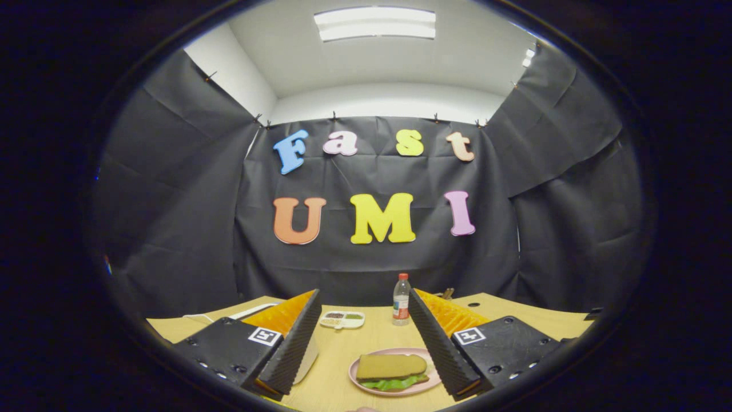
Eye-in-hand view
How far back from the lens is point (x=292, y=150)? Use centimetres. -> 113.1 cm
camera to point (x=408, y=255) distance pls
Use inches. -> 38.1 in
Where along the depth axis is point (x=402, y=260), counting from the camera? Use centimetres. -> 95.8 cm
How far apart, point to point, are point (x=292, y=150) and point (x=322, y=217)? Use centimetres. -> 60.1 cm
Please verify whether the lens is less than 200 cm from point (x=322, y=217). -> yes
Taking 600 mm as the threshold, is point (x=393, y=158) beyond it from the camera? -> yes
